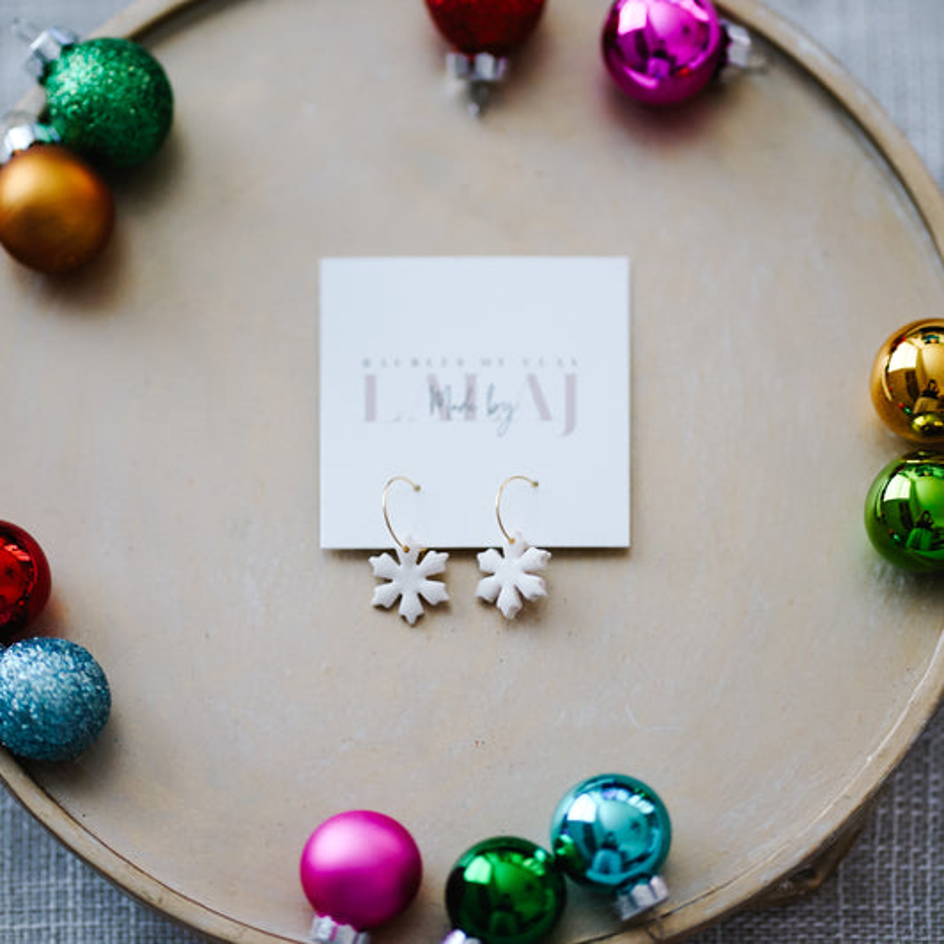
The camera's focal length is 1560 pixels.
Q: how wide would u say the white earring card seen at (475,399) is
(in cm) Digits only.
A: 6.6
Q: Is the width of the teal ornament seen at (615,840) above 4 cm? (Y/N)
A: N
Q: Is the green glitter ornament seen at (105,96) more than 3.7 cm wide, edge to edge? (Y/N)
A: N
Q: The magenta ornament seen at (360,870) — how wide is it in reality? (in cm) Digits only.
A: 2.4
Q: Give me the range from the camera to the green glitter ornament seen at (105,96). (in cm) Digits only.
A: 32.7
